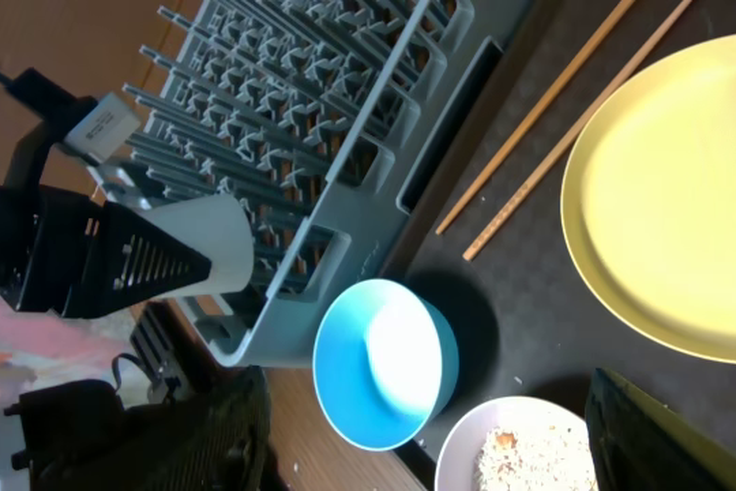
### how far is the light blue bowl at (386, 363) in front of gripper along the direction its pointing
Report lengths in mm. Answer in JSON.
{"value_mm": 219}

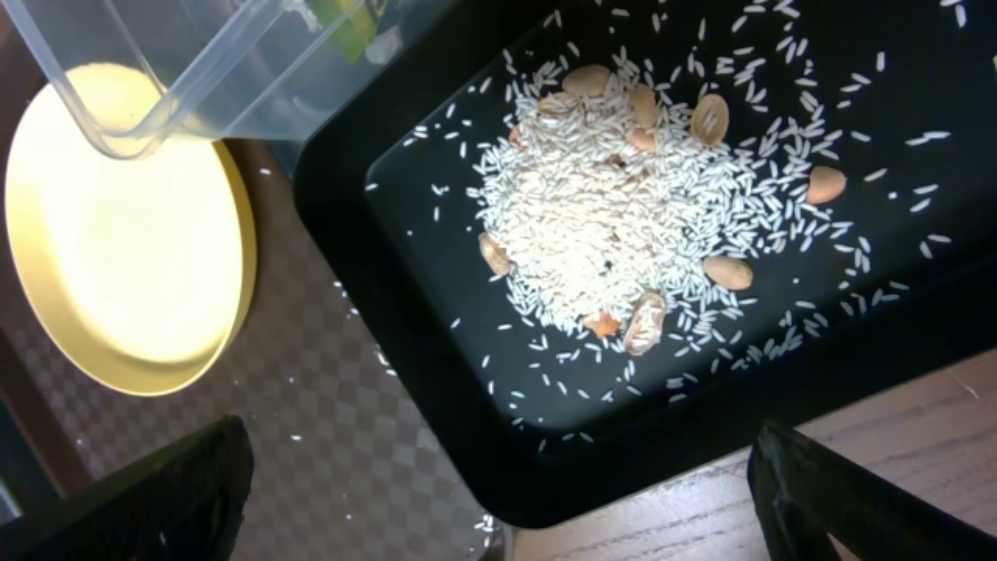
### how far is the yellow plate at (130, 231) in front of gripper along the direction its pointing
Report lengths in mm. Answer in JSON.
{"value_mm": 214}

